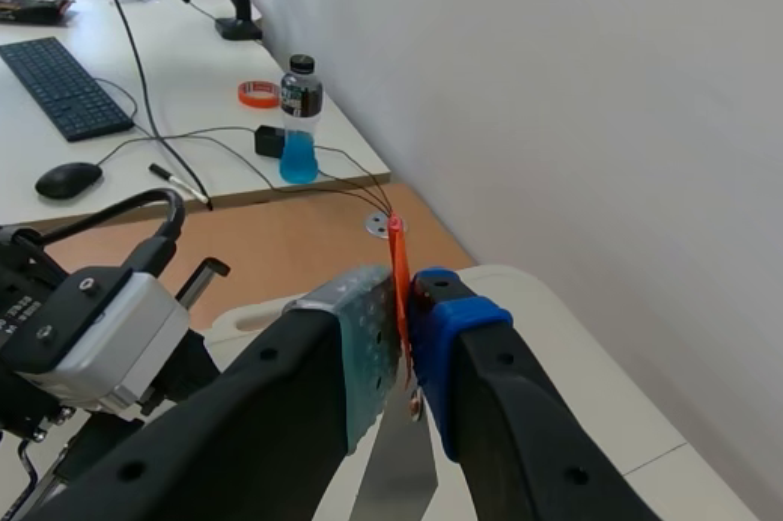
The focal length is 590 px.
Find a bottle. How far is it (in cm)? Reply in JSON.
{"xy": [300, 91], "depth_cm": 94.2}
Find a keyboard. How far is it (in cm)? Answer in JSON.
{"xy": [67, 92], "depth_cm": 108.8}
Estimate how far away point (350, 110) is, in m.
1.286
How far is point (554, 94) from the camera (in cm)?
77.8
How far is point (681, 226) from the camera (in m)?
0.662
